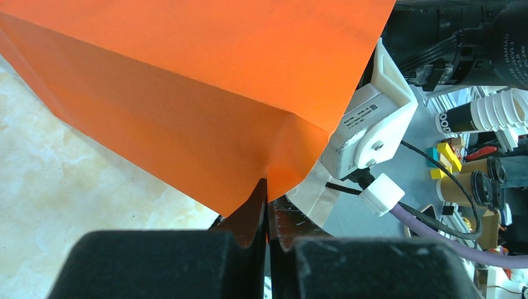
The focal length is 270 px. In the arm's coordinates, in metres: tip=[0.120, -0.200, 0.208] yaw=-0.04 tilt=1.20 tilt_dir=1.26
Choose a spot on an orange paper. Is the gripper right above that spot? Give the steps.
Orange paper: pixel (206, 85)
Where the gripper would land: (166, 200)
Offset right in the image ~ -0.050 m (measured parallel to the ground, though from here the point appears right of the landing spot)
Offset up in the image ~ 0.033 m
Image right, in the arm's axes = (cos(yaw), sin(yaw)) = (cos(-0.04), sin(-0.04)) = (0.999, -0.040)
Image up, in the arm's axes = (-sin(yaw), cos(yaw)) = (0.040, 0.999)
Move = offset right * image right + offset up * image up = -0.050 * (0.999, -0.040) + 0.033 * (0.040, 0.999) = (-0.049, 0.035) m
New position = tip + move = (0.120, -0.200) + (-0.049, 0.035) = (0.071, -0.165) m
Length of the move = sqrt((-0.049)**2 + 0.035**2) = 0.060 m
Lined up (within 0.02 m)? 0.060 >= 0.02, so no
